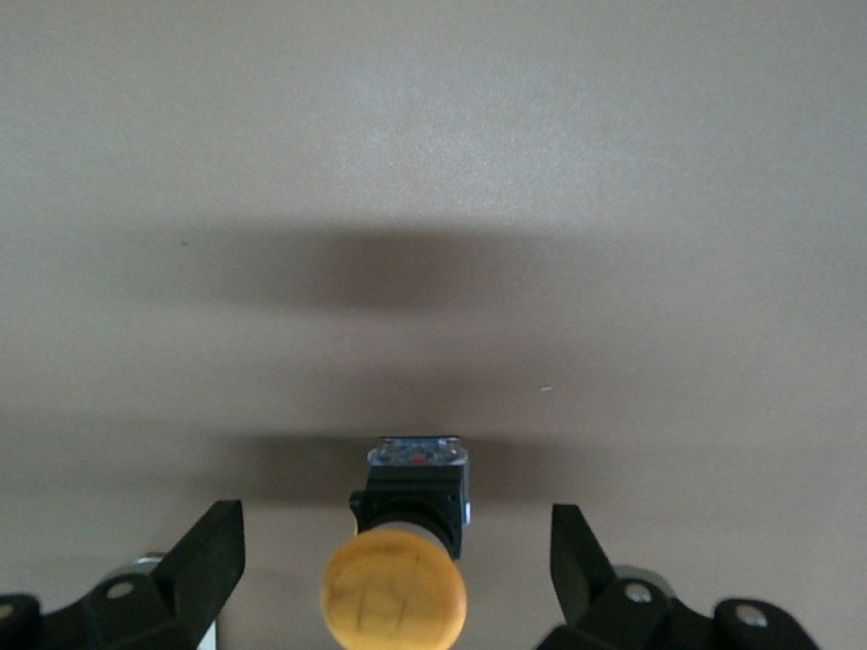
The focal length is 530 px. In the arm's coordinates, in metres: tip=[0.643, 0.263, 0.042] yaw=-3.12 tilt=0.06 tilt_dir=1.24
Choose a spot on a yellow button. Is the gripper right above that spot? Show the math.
Yellow button: pixel (394, 593)
Where the gripper would land: (402, 517)
Gap right in the image ~ 0.000 m
Gap up in the image ~ -0.001 m
Image right, in the arm's axes = (cos(yaw), sin(yaw)) = (cos(-3.12), sin(-3.12)) = (-1.000, -0.022)
Image up, in the arm's axes = (-sin(yaw), cos(yaw)) = (0.022, -1.000)
Move = gap right * image right + gap up * image up = 0.000 * (-1.000, -0.022) + (-0.001) * (0.022, -1.000) = (0.000, 0.001) m
Goal = tip + move = (0.643, 0.263) + (0.000, 0.001) = (0.643, 0.264) m
Distance to move = sqrt(0.000**2 + 0.001**2) = 0.001 m
Lined up (within 0.02 m)? 0.001 < 0.02, so yes
